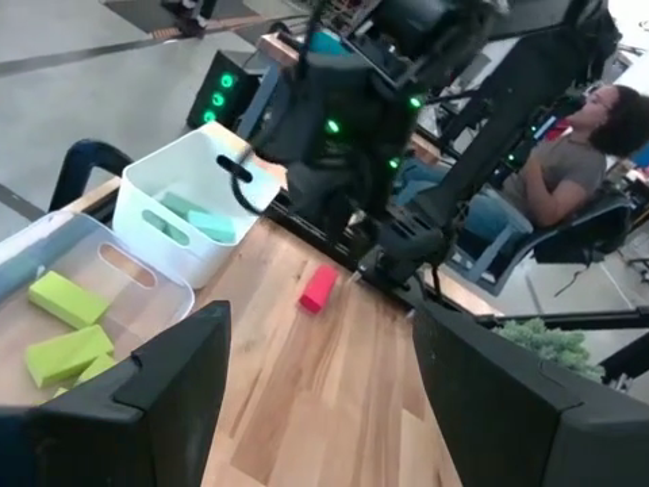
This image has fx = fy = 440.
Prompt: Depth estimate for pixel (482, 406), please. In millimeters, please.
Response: Approximately 81 millimeters

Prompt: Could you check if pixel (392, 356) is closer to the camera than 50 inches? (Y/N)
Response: Y

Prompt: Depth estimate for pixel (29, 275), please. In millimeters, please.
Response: Approximately 358 millimeters

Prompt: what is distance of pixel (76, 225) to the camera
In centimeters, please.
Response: Approximately 39.8 centimeters

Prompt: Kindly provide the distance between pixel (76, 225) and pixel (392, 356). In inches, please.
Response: Approximately 16.2 inches

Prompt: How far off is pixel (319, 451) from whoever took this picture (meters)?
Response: Approximately 0.416 meters

